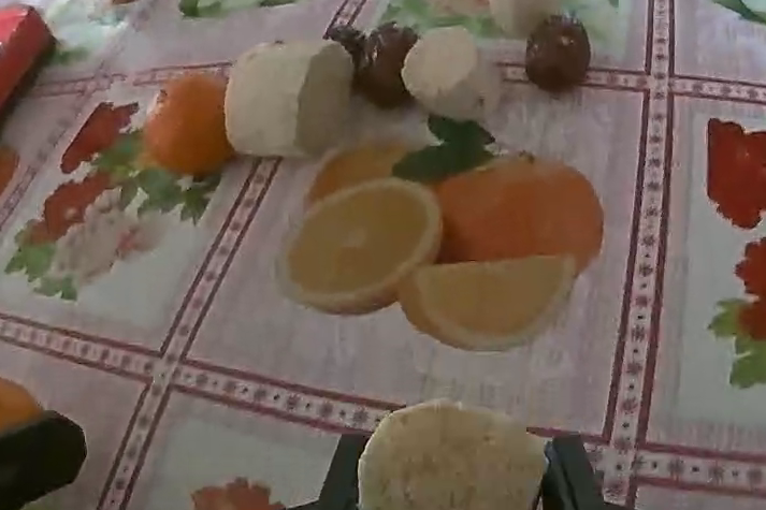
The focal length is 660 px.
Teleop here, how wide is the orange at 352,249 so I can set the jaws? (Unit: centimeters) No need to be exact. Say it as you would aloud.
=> Five centimetres.
